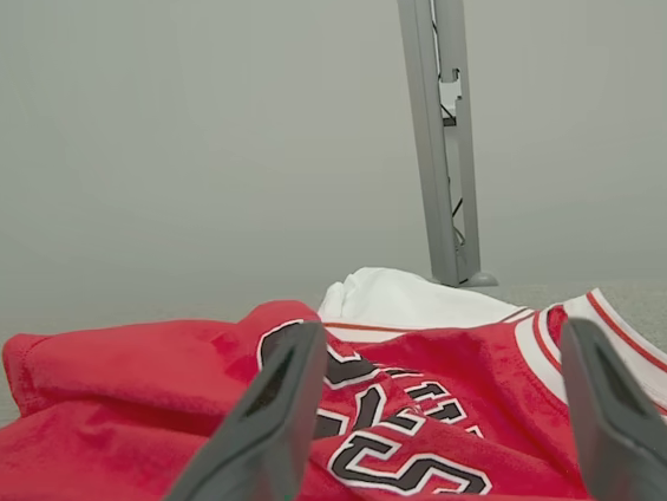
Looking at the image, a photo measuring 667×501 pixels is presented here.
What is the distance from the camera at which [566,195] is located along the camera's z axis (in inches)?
26.31

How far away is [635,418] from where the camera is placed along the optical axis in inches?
3.02

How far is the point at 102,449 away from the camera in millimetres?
303

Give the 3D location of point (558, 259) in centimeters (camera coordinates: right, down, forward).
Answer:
(28.4, 1.2, 70.5)

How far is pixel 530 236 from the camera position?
2.307 feet

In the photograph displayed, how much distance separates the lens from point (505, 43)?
61.5 centimetres

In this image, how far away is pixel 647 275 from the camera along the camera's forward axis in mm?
679

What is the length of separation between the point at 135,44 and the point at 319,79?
219 mm

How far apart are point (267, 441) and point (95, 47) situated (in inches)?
29.49

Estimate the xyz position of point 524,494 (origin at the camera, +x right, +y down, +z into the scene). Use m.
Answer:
(0.077, 0.100, 0.230)

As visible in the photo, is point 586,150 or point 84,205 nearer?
point 586,150

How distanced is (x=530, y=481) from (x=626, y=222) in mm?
523

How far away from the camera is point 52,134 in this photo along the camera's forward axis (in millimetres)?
791

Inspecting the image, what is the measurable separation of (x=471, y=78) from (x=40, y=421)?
1.717ft

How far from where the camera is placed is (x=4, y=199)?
851 millimetres

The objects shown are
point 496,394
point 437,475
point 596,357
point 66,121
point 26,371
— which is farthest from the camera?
point 66,121

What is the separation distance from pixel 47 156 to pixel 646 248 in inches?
30.25

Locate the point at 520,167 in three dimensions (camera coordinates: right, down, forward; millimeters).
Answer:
(221, -100, 669)

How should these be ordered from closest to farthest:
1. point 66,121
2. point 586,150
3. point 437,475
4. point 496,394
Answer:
point 437,475
point 496,394
point 586,150
point 66,121

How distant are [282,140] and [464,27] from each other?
0.254 m

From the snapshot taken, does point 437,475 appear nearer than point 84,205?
Yes

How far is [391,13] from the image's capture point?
0.634m

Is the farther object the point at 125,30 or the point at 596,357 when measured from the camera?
the point at 125,30
